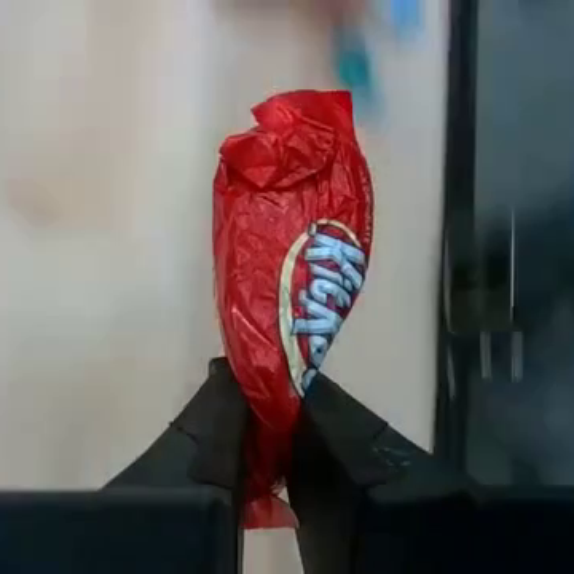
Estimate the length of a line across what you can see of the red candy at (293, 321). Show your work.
Real span: about 7.6 cm
Edge pixels: (293, 93), (293, 525)
Apparent span = 525 - 93 = 432 px
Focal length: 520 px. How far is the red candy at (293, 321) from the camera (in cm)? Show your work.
Depth = focal length * real span / apparent span = 520 * 7.6 / 432 = 9.1 cm
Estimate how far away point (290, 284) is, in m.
0.085
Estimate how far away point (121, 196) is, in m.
0.244
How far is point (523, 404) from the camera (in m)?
0.274
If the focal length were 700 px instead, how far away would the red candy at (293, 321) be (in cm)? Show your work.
Depth = focal length * real span / apparent span = 700 * 7.6 / 432 = 12.3 cm
